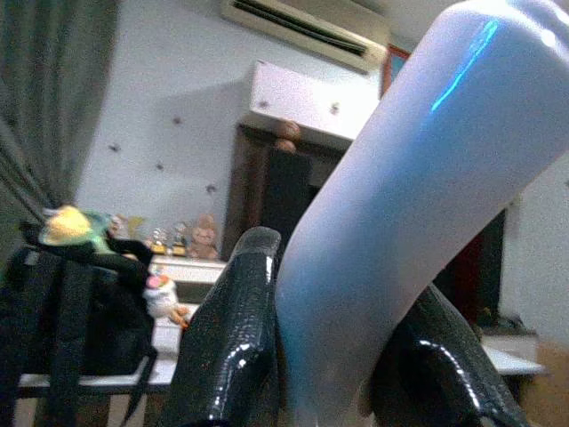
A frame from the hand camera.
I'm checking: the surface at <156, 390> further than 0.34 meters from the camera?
yep
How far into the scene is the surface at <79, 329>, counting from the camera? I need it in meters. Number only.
0.551
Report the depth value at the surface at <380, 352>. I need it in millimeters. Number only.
63
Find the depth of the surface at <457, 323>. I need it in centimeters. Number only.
6.0
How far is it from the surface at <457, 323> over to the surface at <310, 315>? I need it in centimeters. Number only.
2.5
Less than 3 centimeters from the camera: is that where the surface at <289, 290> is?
nope
